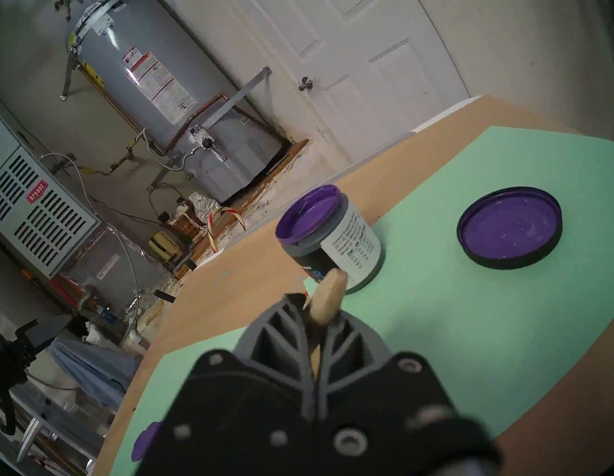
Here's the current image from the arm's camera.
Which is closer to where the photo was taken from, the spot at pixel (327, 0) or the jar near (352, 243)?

jar near (352, 243)

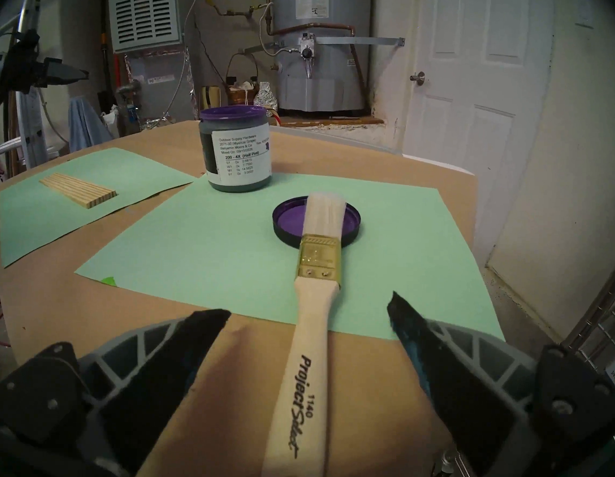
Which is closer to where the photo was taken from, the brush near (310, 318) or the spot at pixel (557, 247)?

brush near (310, 318)

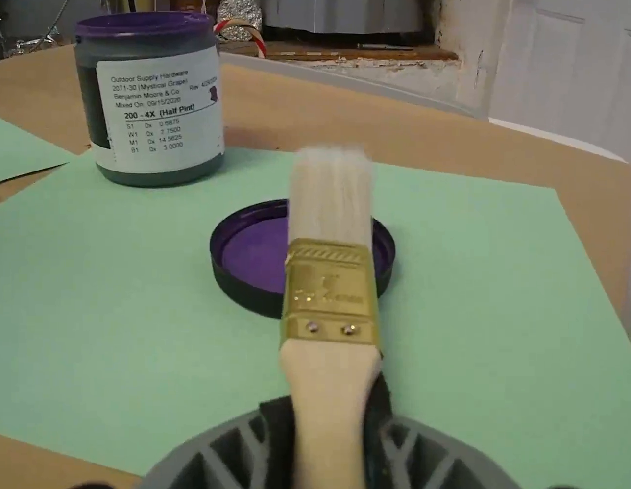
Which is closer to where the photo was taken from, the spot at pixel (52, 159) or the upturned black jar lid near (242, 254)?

upturned black jar lid near (242, 254)

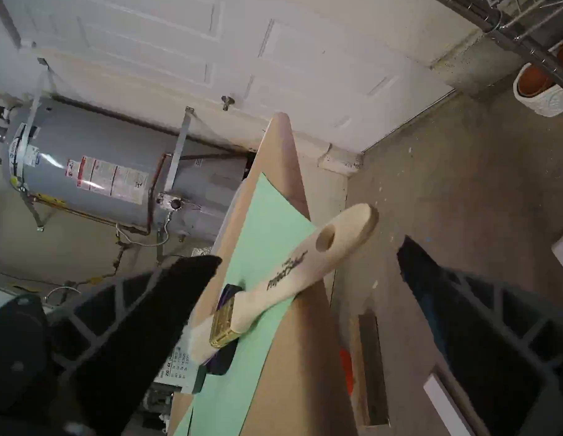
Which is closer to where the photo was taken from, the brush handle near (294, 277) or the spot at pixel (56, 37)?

brush handle near (294, 277)

